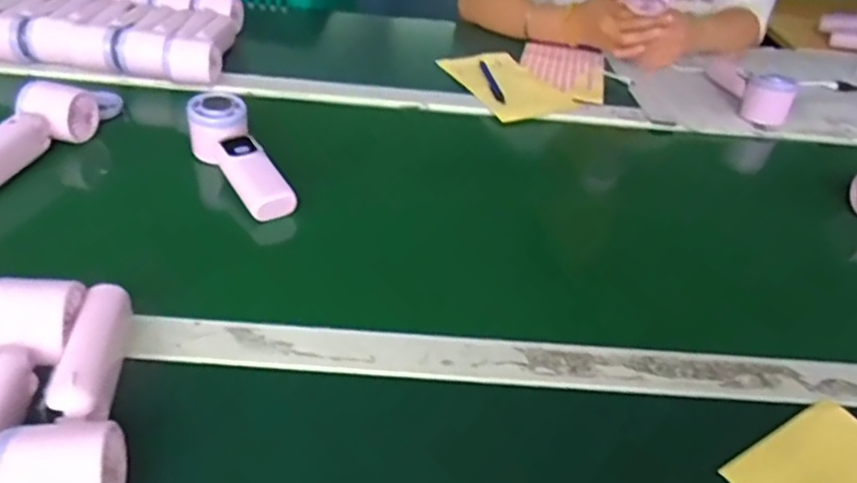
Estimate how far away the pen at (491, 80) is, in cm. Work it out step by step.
Opposite edges: (479, 61), (503, 104)
True span parallel to the image plane ≈ 6.7 cm
Span in the image = √((503 - 479)² + (104 - 61)²) = 49 px
Focal length ≈ 640 px
Distance = focal length × true span / span in the image = 640 × 6.7 / 49 = 87.5 cm
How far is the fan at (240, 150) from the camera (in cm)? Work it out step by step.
Opposite edges: (200, 93), (271, 220)
True span parallel to the image plane ≈ 14.3 cm
Span in the image = √((271 - 200)² + (220 - 93)²) = 145 px
Distance = focal length × true span / span in the image = 640 × 14.3 / 145 = 63.1 cm
